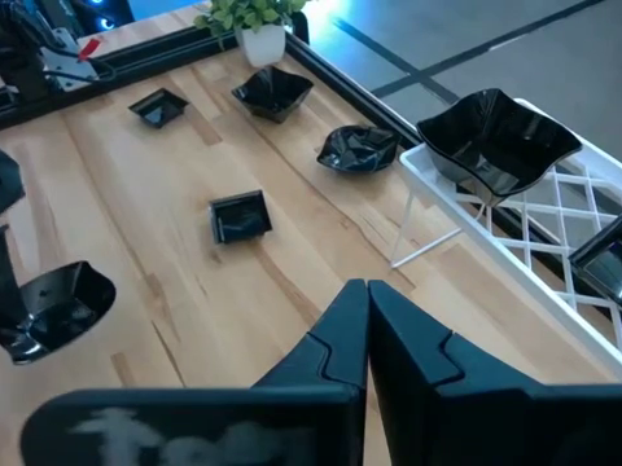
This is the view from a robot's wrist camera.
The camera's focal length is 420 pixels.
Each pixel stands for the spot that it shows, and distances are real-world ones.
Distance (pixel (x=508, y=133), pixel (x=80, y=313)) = 0.373 meters
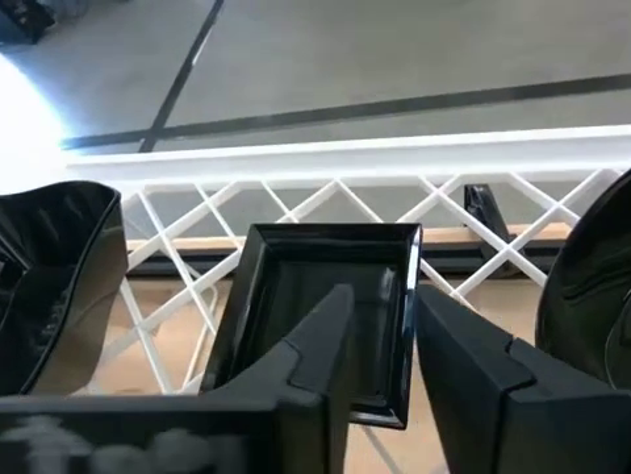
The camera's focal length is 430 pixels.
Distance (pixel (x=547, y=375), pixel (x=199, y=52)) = 2.534 meters
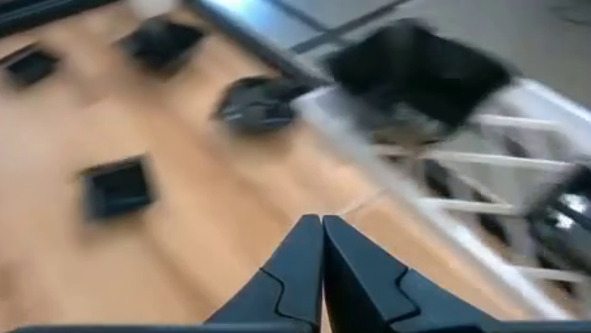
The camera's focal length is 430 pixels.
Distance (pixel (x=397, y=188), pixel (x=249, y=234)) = 0.182 meters
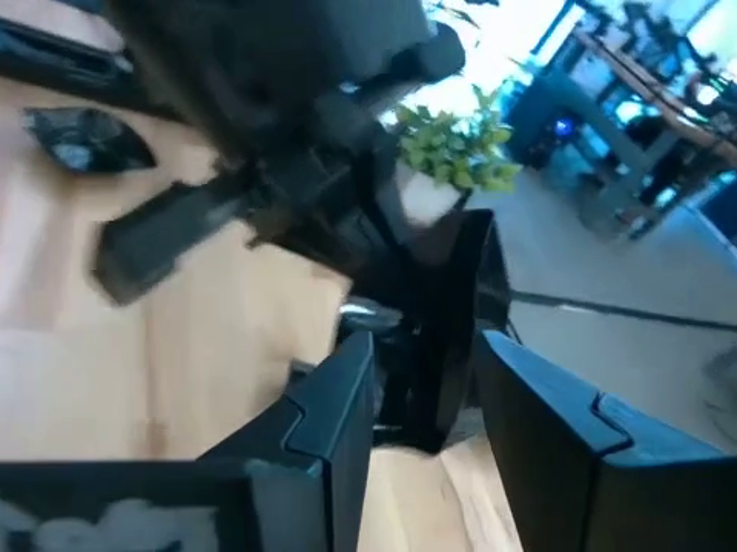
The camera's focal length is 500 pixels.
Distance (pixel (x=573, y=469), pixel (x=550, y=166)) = 3.913 meters
